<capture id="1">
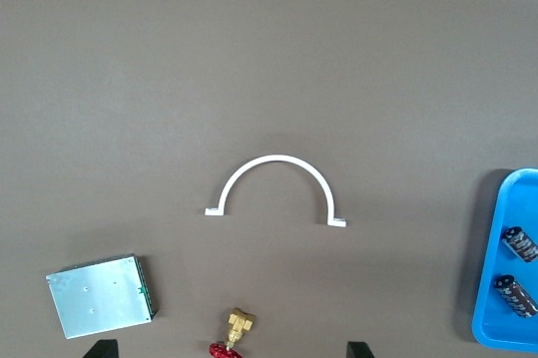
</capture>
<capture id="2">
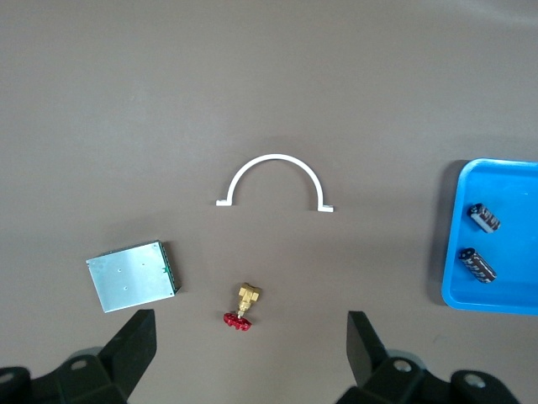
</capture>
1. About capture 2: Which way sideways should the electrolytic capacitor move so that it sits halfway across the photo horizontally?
Left.
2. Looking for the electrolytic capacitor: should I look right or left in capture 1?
Right.
